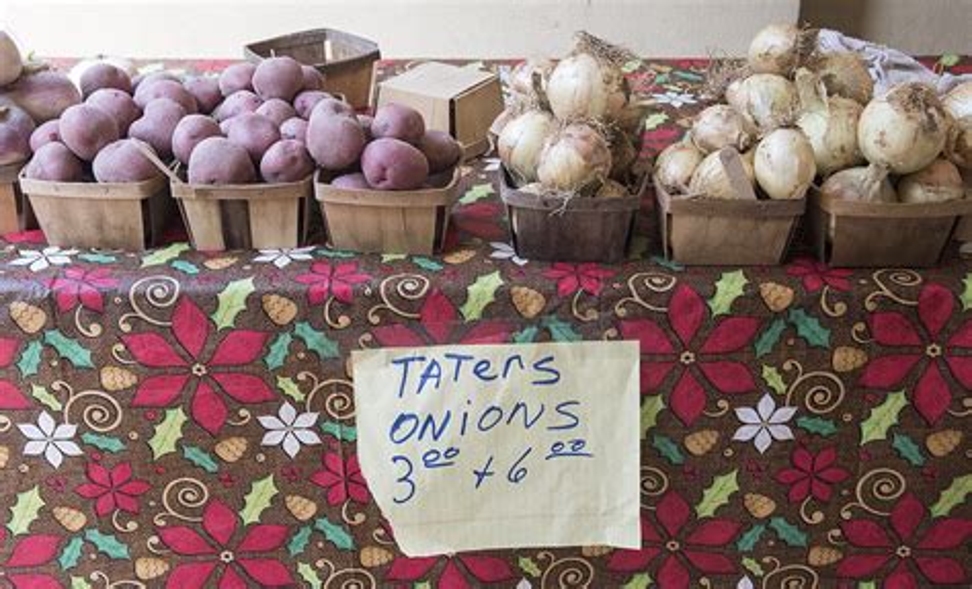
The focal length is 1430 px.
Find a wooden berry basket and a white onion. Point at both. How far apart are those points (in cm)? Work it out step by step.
Wooden berry basket: pixel (101, 212), depth ≈ 147.7 cm
White onion: pixel (827, 124), depth ≈ 146.3 cm
Offset across the image ≈ 75.3 cm
Depth offset = 147.7 - 146.3 = 1.4 cm
Total distance = √(offset across the image² + depth offset²) = √(75.3² + 1.4²) = 75.3 cm
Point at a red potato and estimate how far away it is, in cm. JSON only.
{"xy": [220, 163], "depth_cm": 145.1}
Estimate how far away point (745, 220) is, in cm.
142.8
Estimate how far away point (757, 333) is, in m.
1.454
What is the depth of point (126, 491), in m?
1.524
